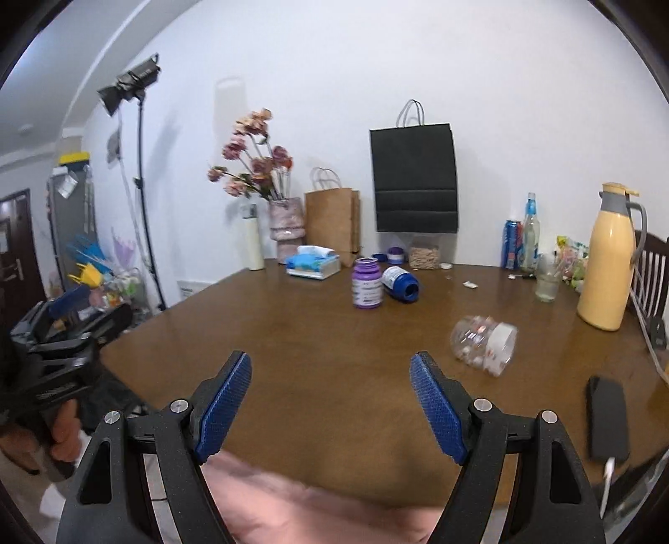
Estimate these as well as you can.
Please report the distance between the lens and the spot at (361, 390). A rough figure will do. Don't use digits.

thirty-one centimetres

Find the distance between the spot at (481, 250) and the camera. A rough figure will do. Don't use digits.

seventy-six centimetres

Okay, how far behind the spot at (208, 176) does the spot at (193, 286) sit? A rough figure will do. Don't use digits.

fifty-one centimetres

